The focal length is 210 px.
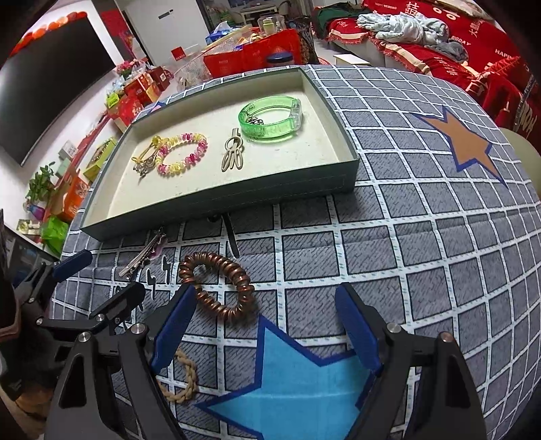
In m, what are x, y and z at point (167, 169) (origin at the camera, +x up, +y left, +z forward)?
(0.070, 0.110, 0.210)

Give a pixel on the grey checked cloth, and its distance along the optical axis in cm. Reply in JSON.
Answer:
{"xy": [406, 237], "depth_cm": 13.1}

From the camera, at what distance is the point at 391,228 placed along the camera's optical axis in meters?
0.137

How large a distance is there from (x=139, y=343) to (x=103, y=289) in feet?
0.545

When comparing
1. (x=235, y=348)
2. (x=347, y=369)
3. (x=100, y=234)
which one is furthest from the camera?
(x=100, y=234)

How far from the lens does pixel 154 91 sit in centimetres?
186.5

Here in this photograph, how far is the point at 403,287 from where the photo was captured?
0.116 metres

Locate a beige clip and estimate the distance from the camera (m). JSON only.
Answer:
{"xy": [232, 152], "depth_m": 0.200}

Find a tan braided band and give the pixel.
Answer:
[184,379]

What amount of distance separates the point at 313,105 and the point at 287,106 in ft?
0.105

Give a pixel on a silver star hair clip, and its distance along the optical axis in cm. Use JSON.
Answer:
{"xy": [142, 254], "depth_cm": 16.9}

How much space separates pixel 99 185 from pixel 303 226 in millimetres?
263

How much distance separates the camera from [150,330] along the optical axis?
70 mm

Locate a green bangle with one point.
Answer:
[271, 117]

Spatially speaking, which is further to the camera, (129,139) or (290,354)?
(129,139)

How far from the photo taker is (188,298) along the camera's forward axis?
0.105 meters

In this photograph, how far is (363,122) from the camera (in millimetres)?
196

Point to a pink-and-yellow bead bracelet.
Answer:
[183,152]

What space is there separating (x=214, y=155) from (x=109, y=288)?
182 mm

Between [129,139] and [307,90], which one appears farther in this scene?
[129,139]

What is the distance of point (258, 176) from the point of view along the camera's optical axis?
137mm

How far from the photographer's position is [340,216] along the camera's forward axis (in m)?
0.150

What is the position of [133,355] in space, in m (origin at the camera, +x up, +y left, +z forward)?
(-0.045, 0.048, 0.055)
